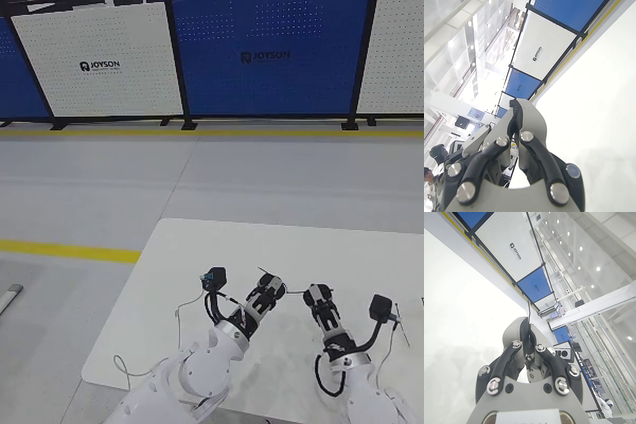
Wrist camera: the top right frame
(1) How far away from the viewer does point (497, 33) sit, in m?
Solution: 8.784 m.
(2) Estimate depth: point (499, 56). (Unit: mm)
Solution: 8785 mm.
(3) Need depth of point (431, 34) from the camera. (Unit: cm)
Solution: 551.8 cm.
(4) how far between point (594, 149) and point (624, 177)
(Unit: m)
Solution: 0.061 m.
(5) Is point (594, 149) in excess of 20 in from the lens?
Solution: No.
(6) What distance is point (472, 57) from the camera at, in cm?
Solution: 807.3 cm.
